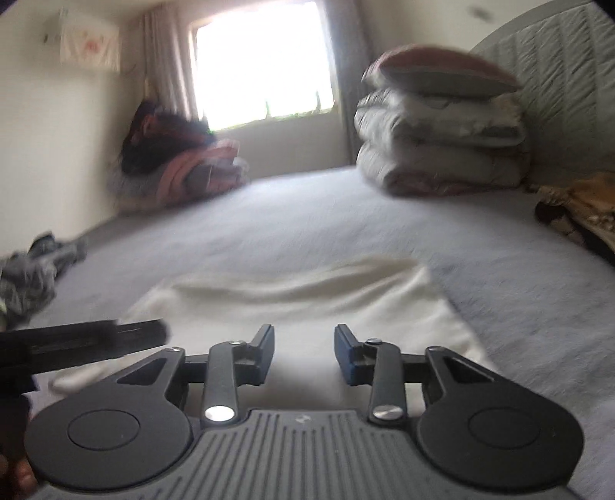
Give the range difference of the surface at (302, 34) relative to the surface at (89, 217).
Answer:
Relative to the surface at (89, 217), the surface at (302, 34) is further back by 0.4 meters.
How far is the surface at (178, 143) from the surface at (192, 47)?
Answer:
Between the surface at (178, 143) and the surface at (192, 47), the distance is 2.0 meters.
Distance, the surface at (157, 71) to the surface at (275, 260)?
Answer:
The direct distance between the surface at (157, 71) and the surface at (275, 260) works out to 2.9 meters.
Taking depth into account, what's the distance between the surface at (342, 41) and the surface at (302, 34)?
Answer:
Taking depth into account, the surface at (342, 41) and the surface at (302, 34) are 0.5 meters apart.
The surface at (192, 47) — depth?
Answer:
Measured from the camera, the surface at (192, 47) is 2.2 meters away.
Along the camera's optical axis, how much farther is the surface at (178, 143) than the surface at (275, 260)?
Answer:
The surface at (178, 143) is farther from the camera than the surface at (275, 260) by 0.7 meters.
Estimate depth: the surface at (342, 41).
Answer:
From the lens, the surface at (342, 41) is about 2.0 meters away.
What's the depth to the surface at (157, 71)?
Answer:
Looking through the camera, the surface at (157, 71) is about 2.1 meters away.
